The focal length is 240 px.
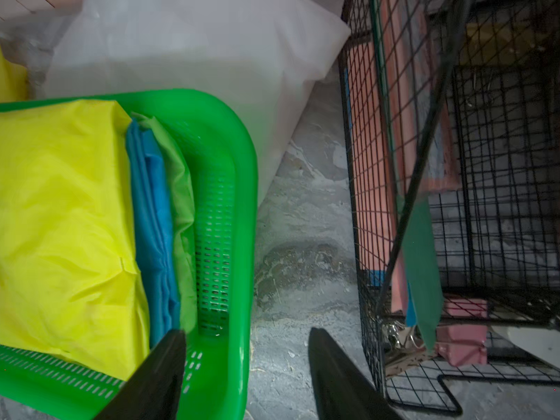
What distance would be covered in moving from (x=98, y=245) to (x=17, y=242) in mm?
82

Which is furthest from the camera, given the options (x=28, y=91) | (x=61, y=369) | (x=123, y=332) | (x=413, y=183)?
(x=28, y=91)

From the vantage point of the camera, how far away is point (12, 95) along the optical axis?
302 millimetres

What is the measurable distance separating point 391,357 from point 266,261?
0.460 feet

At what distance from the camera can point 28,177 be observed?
0.555ft

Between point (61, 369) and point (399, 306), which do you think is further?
point (61, 369)

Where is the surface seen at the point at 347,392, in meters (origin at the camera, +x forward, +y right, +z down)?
(0.065, 0.017, 0.045)

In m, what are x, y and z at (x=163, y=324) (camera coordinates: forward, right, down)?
(0.216, -0.113, 0.103)

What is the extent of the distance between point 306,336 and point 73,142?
10.76 inches

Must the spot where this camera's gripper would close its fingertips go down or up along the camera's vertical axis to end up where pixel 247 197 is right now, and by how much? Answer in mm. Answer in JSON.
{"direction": "up", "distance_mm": 58}

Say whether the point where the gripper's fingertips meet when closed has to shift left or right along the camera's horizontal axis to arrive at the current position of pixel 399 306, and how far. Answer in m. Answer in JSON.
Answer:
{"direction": "right", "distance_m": 0.085}

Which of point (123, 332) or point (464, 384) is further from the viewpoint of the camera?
point (464, 384)

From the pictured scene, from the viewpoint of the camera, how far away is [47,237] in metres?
0.177

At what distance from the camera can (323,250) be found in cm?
26.1

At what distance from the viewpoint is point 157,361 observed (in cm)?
7.0

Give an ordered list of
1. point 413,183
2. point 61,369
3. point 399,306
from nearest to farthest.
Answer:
1. point 413,183
2. point 399,306
3. point 61,369

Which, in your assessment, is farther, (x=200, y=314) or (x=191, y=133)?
(x=200, y=314)

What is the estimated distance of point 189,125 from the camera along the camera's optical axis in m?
0.191

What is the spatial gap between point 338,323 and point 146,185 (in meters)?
0.228

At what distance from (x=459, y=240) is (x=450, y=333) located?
0.256 ft

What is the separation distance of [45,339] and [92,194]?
0.533 ft

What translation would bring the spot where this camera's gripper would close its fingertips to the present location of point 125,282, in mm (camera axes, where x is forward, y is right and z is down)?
(89, -119, 7)

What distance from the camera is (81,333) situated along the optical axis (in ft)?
0.624

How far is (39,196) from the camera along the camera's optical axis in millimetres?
172

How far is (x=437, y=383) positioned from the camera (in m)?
0.243

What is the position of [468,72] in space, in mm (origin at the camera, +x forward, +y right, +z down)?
(247, 178, -123)

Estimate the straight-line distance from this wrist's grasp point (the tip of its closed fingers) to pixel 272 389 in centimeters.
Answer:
21.4
